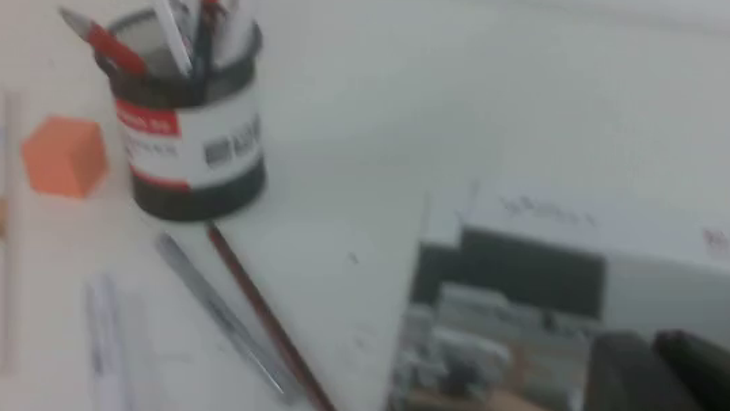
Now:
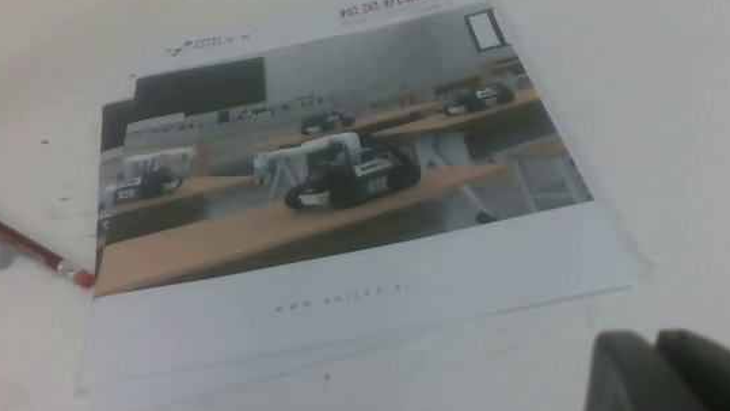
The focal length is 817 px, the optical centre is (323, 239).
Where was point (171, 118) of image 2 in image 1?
[491, 297]
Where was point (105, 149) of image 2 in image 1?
[412, 300]
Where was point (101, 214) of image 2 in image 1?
[394, 388]
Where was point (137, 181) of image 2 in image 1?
[441, 366]
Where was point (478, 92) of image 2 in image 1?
out of view
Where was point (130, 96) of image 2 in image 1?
[452, 245]
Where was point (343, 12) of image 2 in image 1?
[709, 236]
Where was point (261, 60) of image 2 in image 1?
[601, 260]
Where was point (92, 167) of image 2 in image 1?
[394, 317]
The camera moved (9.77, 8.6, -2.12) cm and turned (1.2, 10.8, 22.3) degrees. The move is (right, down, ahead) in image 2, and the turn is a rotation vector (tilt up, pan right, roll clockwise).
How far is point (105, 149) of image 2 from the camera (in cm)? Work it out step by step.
Match in image 1: (412, 300)
Lens distortion: small
Corrected for the turn = (412, 300) rotated by (-1.2, -10.8, -22.3) degrees = (281, 308)
Parallax in x = 281 - 105 = 176 px
Pixels from centre = 281 - 323 = -42 px
Depth = (focal length * move right - pixels from centre * move ahead) / parallax = (817 * 9.77 - (-42) * (-2.12)) / 176 = (7982.09 - 89.04) / 176 = 7893.05 / 176 = 44.8 cm
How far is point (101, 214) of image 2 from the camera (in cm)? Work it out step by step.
Match in image 1: (394, 388)
Lens distortion: small
Corrected for the turn = (394, 388) rotated by (-1.2, -10.8, -22.3) degrees = (298, 396)
Parallax in x = 298 - 101 = 197 px
Pixels from centre = 298 - 323 = -25 px
Depth = (focal length * move right - pixels from centre * move ahead) / parallax = (817 * 9.77 - (-25) * (-2.12)) / 197 = (7982.09 - 53) / 197 = 7929.09 / 197 = 40.2 cm
